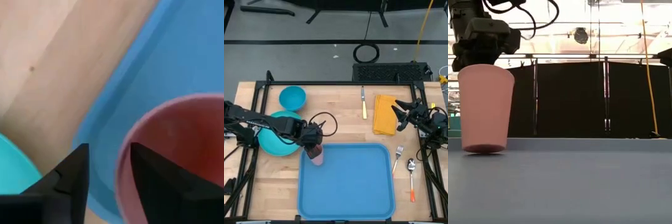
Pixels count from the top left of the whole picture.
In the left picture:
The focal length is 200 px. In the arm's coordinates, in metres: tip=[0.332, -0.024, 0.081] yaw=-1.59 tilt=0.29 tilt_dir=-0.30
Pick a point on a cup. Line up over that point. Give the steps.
Cup: pixel (200, 155)
Spot straight below the gripper: (94, 130)
Error right in the picture ≈ 0.071 m
Error up in the picture ≈ -0.013 m
Picture right, in the arm's axes = (cos(yaw), sin(yaw)) = (cos(-1.59), sin(-1.59)) = (-0.019, -1.000)
Picture up, in the arm's axes = (-sin(yaw), cos(yaw)) = (1.000, -0.019)
Move = error right × picture right + error up × picture up = 0.071 × (-0.019, -1.000) + (-0.013) × (1.000, -0.019) = (-0.014, -0.071) m
New position = tip + move = (0.332, -0.024) + (-0.014, -0.071) = (0.318, -0.095) m
Distance to move = √((-0.014)² + (-0.071)²) = 0.072 m
Already lined up (within 0.02 m)? 0.072 ≥ 0.02, so no
